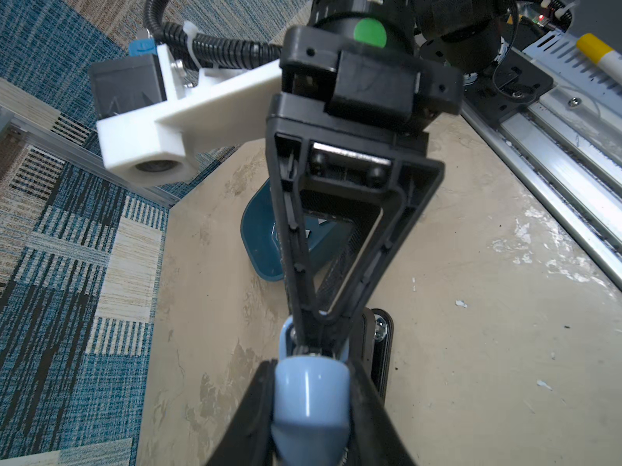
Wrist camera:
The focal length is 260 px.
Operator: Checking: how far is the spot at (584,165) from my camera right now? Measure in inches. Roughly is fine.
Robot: 10 in
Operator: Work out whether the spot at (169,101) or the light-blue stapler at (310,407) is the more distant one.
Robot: The spot at (169,101)
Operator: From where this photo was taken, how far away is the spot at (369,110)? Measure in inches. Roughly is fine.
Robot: 3 in
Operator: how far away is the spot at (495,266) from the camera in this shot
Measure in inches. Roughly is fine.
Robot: 11 in
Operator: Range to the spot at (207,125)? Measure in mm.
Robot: 120 mm
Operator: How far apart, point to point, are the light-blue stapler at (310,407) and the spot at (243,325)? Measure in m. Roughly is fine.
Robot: 0.40 m
